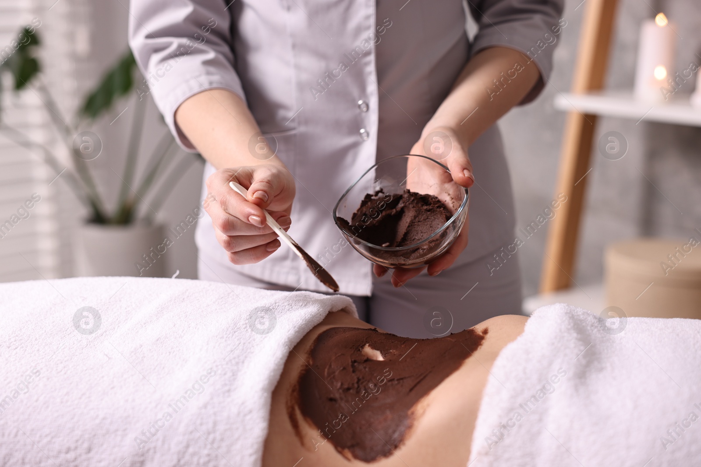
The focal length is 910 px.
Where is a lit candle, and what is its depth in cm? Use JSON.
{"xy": [655, 59], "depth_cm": 145.4}
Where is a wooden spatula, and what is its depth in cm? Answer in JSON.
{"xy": [294, 246], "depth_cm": 82.6}
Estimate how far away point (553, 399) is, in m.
0.685
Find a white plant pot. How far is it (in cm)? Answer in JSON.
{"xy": [119, 251], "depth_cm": 174.7}
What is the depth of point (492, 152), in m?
1.014
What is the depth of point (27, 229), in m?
1.858
